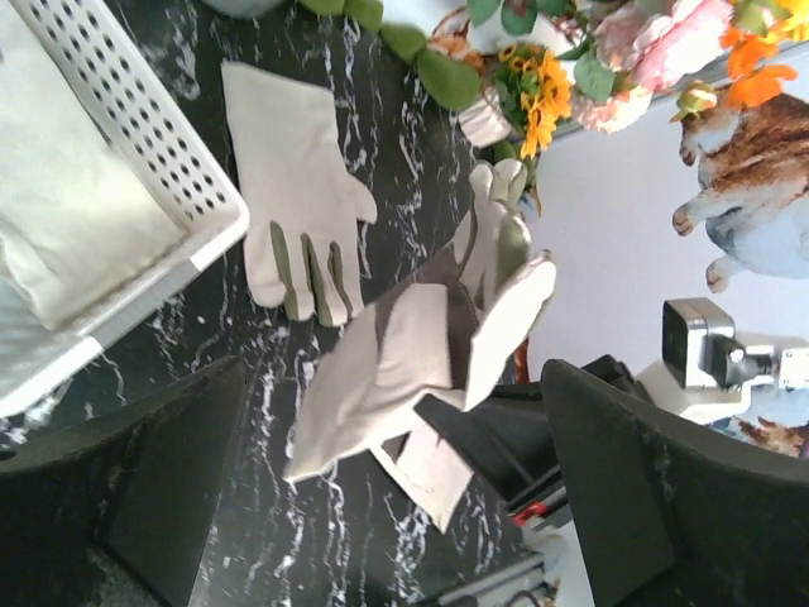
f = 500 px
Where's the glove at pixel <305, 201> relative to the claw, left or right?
left
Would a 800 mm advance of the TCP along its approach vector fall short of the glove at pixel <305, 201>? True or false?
false
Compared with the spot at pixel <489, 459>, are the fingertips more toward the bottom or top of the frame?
top
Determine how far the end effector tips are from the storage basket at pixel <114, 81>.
32.4 cm
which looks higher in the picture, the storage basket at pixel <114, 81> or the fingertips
the storage basket at pixel <114, 81>
